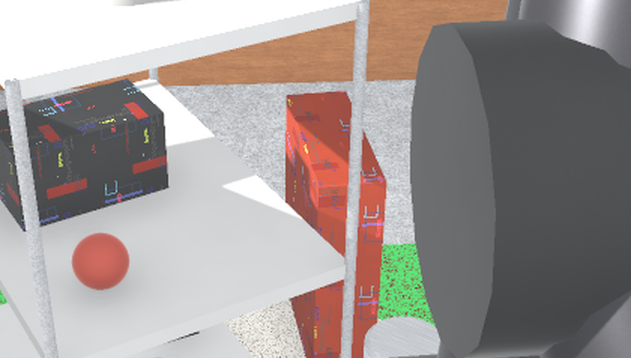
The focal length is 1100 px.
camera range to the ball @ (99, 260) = 73.9 centimeters
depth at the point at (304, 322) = 102.1 centimeters
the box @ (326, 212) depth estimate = 89.9 centimeters
